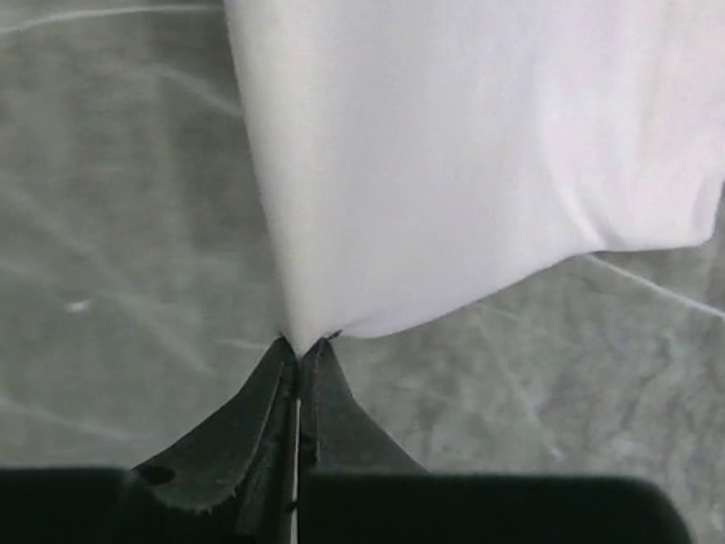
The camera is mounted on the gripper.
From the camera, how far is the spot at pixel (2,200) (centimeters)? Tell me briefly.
Seen from the camera, the spot at pixel (2,200) lies at a depth of 19.8 cm.
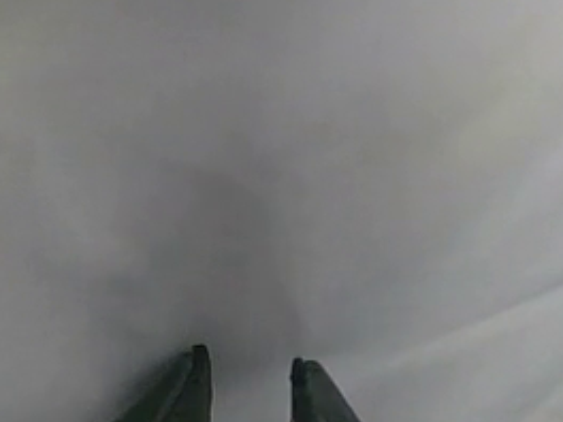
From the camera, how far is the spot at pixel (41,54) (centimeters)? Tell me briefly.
Seen from the camera, the spot at pixel (41,54) lies at a depth of 13.5 cm.
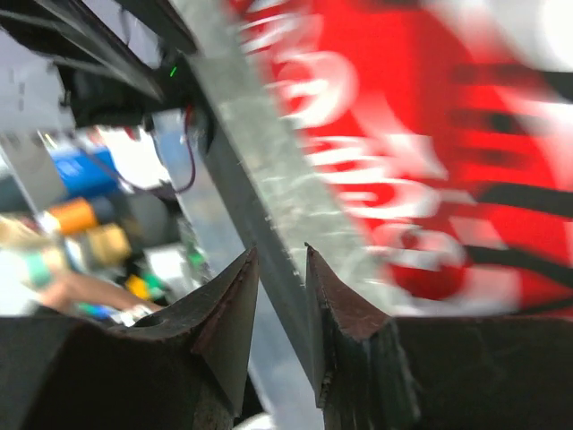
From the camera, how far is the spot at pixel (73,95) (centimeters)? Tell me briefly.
Seen from the camera, the spot at pixel (73,95) lies at a depth of 39.2 cm.
